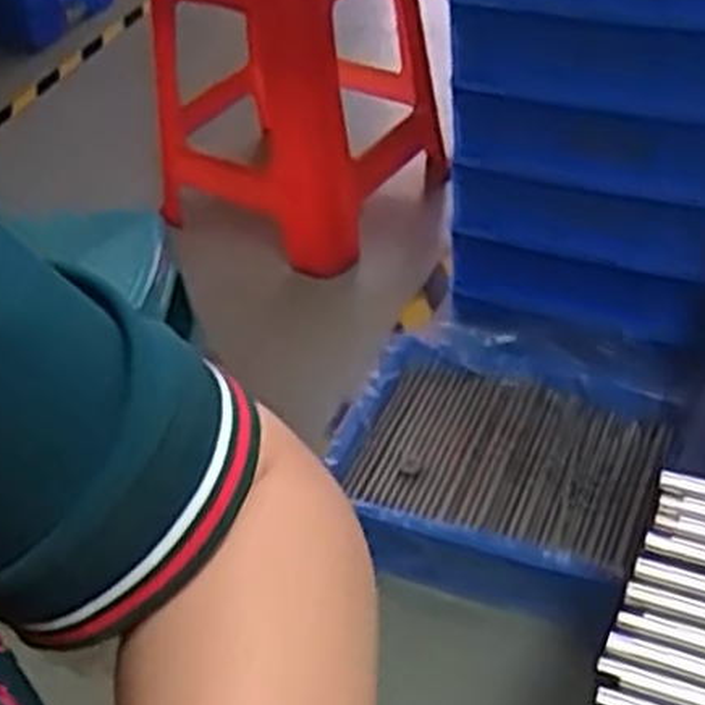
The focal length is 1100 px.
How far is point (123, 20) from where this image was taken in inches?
101.31

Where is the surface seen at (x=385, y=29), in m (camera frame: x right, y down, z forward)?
(0.069, -0.679, 2.356)

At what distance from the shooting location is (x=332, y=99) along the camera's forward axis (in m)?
1.680

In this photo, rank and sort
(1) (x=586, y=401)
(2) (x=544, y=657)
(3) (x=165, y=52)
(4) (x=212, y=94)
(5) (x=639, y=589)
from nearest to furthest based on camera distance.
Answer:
(5) (x=639, y=589) < (2) (x=544, y=657) < (1) (x=586, y=401) < (3) (x=165, y=52) < (4) (x=212, y=94)

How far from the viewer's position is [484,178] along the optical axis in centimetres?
137.7

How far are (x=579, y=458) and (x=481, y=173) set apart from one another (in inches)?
14.92

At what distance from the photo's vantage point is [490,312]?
148.4cm

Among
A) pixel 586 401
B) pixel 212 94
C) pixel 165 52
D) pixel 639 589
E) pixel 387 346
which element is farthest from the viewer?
pixel 212 94

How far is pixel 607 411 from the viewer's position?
52.51 inches

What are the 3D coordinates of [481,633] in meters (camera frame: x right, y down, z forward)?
(0.143, 0.312, 1.219)

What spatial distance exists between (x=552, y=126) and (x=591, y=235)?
0.140 m

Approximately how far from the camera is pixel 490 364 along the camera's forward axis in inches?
54.64

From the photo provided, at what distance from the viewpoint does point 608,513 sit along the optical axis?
120.4cm

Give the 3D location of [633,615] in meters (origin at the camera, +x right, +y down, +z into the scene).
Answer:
(0.085, 0.080, 0.337)

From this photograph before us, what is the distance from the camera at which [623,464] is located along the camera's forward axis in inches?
49.64

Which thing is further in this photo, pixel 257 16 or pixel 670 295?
pixel 257 16

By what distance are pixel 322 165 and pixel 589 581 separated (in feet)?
2.817

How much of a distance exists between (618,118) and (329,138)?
568mm

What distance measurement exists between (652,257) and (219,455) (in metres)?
1.121

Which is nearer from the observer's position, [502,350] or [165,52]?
[502,350]

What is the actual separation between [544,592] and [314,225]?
81.6 cm

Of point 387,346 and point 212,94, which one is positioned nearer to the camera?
point 387,346

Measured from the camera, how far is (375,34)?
2376 mm
